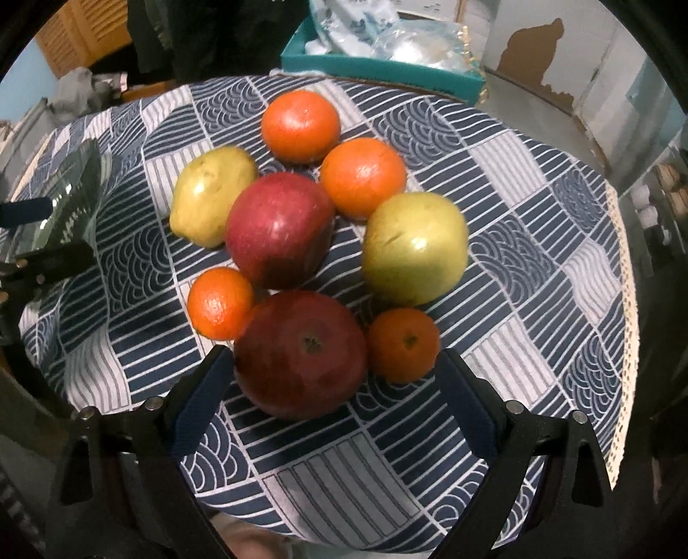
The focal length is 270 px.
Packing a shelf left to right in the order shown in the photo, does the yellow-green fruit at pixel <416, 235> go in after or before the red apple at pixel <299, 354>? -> after
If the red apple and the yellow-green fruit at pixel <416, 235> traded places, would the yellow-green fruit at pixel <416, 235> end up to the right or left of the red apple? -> left
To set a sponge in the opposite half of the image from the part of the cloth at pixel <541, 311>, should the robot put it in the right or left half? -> left
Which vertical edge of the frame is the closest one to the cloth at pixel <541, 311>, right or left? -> right
